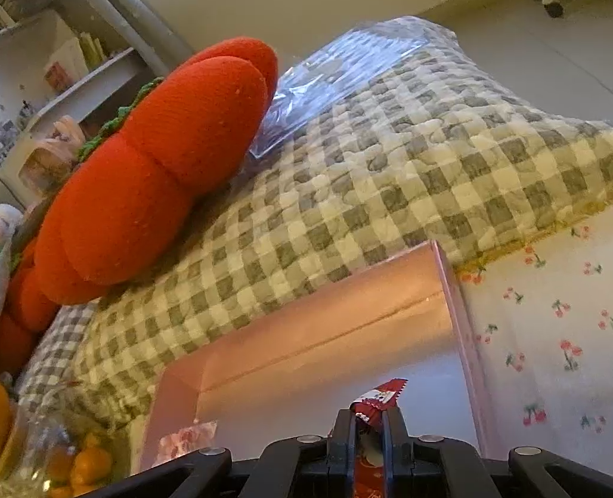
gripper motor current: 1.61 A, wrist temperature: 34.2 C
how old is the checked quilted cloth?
can't tell from a photo
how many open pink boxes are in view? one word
One
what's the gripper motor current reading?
1.61 A
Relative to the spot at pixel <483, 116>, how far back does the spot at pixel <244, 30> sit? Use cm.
~158.7 cm
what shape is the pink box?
It's a shallow rectangular box with an open top.
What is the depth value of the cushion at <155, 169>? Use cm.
~36.7 cm
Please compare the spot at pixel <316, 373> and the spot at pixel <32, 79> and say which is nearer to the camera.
the spot at pixel <316, 373>
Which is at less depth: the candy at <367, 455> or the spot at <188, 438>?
the candy
